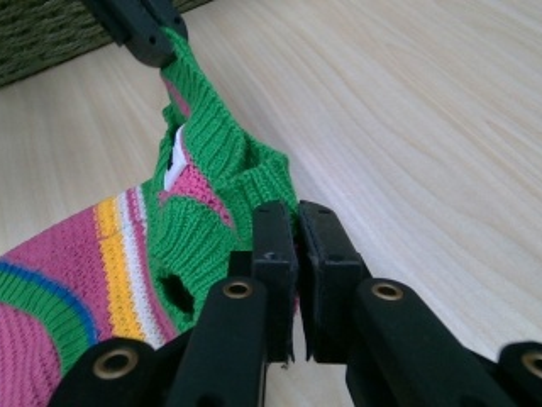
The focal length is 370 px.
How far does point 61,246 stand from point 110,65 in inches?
6.97

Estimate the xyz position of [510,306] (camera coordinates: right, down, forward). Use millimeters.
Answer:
(121, 52, 190)

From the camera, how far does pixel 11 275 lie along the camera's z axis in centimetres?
21.2

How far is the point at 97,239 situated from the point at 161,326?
7.1cm

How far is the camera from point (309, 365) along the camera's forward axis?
184 millimetres

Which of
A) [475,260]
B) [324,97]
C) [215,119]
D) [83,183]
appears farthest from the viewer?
[324,97]

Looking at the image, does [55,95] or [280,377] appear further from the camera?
[55,95]

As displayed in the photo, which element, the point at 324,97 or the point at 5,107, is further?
the point at 5,107

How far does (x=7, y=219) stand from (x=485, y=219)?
12.01 inches

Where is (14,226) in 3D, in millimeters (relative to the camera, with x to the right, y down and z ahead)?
(-174, 16, 240)

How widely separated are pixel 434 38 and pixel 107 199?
0.899 feet

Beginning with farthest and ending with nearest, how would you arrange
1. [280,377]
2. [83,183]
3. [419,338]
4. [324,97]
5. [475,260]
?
[324,97], [83,183], [475,260], [280,377], [419,338]

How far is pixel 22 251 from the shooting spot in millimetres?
220

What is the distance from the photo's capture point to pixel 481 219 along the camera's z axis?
215mm

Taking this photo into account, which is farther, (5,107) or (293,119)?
(5,107)

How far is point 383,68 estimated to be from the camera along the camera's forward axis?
0.28 metres

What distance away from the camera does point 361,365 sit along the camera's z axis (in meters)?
0.07

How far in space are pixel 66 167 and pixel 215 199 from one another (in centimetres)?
19.7

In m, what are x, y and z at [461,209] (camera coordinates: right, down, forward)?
(0.111, 0.003, 0.219)

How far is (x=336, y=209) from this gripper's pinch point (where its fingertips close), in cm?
11.9

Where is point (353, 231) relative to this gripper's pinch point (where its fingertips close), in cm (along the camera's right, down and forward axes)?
(4.4, 1.0, 10.6)

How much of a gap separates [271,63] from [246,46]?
0.107 ft

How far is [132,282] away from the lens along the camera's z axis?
0.681ft

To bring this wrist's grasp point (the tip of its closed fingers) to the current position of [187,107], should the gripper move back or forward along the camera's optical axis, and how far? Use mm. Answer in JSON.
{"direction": "forward", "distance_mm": 47}

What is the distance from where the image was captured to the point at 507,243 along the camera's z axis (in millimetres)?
207

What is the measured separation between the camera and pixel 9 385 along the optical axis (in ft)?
0.61

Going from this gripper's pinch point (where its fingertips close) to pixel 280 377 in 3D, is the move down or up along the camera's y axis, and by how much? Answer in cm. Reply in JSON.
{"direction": "down", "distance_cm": 8.0}
